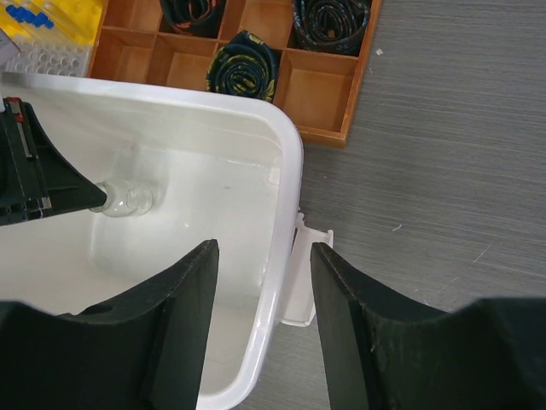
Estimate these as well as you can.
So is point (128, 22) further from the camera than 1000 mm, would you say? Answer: No
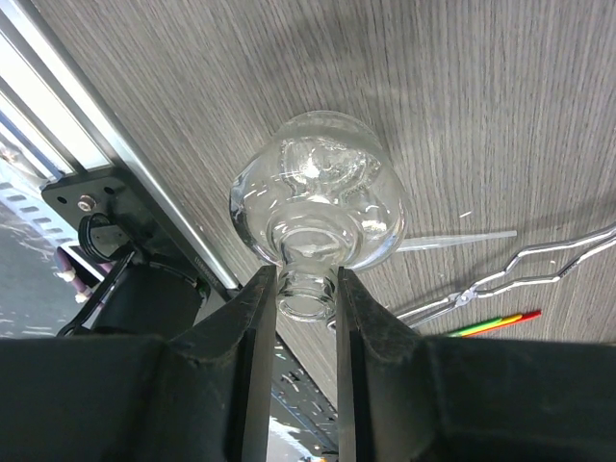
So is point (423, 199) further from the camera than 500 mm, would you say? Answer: No
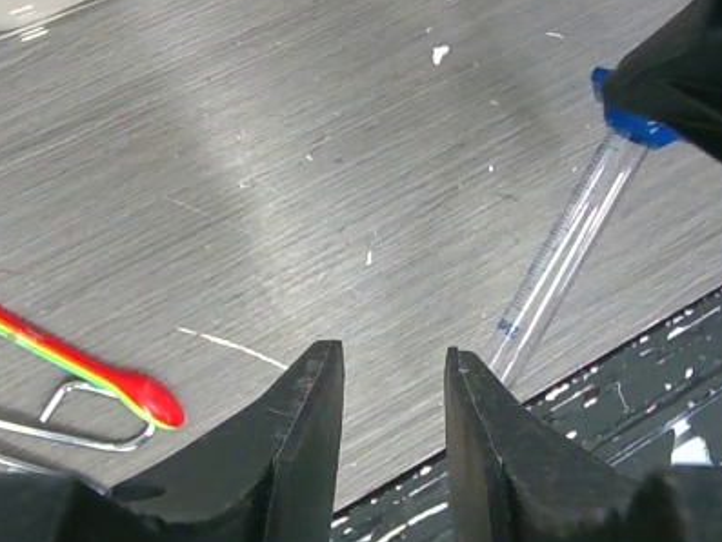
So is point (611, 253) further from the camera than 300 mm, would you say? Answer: Yes
